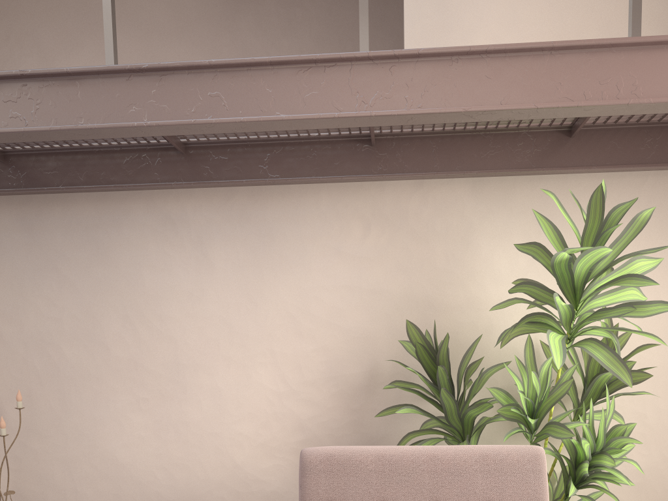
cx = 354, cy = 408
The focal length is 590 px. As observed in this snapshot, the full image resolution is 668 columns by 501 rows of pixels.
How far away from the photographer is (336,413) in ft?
9.16

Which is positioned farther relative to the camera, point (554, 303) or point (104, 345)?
point (104, 345)

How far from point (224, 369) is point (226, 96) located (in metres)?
1.20

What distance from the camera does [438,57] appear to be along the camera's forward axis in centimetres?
194

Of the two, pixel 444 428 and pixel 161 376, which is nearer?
pixel 444 428

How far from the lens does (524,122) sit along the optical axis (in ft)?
8.32

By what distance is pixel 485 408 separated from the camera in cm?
219

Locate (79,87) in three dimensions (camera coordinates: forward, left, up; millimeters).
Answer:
(2035, 943, 1104)

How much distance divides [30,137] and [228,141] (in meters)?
0.86

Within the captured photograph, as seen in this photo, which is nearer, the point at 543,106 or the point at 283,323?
the point at 543,106

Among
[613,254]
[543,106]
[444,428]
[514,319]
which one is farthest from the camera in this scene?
[514,319]

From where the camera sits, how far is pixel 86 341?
2843 millimetres

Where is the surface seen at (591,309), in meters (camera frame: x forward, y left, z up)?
(2.11, -0.85, 0.35)

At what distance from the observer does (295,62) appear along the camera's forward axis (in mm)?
1961

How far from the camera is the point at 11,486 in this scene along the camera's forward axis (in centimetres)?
294

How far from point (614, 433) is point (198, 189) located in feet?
6.84

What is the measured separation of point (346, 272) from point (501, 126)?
0.92 metres

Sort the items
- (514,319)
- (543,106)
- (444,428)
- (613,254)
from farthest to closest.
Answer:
(514,319)
(444,428)
(613,254)
(543,106)

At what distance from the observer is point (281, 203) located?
8.92ft

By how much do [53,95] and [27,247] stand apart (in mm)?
987

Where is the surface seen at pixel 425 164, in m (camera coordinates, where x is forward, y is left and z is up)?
(2.65, -0.32, 1.09)

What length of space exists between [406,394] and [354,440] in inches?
12.7

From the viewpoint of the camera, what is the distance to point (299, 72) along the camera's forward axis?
1980mm
